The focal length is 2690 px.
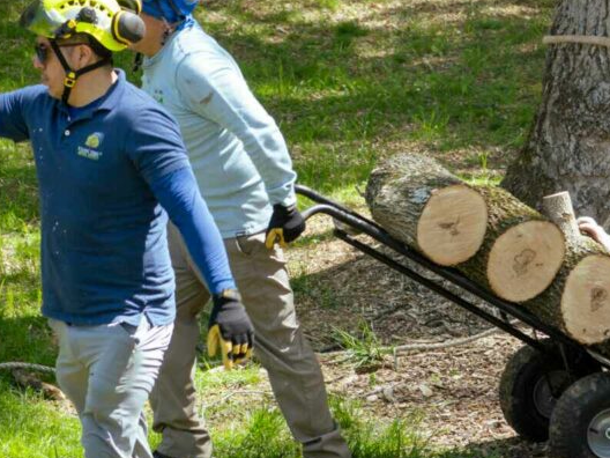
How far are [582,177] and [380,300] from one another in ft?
4.61

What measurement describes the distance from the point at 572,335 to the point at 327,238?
6.11 meters

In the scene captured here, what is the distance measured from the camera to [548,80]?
13.5 m

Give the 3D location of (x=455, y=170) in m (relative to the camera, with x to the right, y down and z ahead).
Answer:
(0.97, -0.37, 17.26)

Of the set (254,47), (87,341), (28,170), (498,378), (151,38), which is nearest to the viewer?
(87,341)

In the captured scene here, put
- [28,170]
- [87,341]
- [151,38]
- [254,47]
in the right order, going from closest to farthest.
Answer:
[87,341], [151,38], [28,170], [254,47]

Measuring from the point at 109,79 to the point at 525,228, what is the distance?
217 centimetres

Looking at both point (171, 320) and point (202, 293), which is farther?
point (202, 293)

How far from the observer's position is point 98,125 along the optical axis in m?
7.76

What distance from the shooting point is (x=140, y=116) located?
7789 mm

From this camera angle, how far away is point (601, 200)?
42.8 feet

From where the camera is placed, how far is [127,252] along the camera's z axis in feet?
25.9

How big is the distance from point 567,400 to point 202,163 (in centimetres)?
157

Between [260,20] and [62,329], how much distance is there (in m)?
15.3

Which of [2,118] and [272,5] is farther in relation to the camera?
[272,5]

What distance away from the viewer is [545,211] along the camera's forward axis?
10.1m

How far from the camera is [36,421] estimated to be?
11.4 m

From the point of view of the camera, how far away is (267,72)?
69.2ft

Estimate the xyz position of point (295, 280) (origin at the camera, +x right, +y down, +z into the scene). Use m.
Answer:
(-0.05, 0.28, 14.74)

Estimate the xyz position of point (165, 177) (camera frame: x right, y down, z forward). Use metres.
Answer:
(-0.40, -0.15, 7.69)

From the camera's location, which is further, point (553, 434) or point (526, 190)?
point (526, 190)

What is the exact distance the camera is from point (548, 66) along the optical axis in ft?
44.5

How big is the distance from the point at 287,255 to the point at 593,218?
9.37 feet
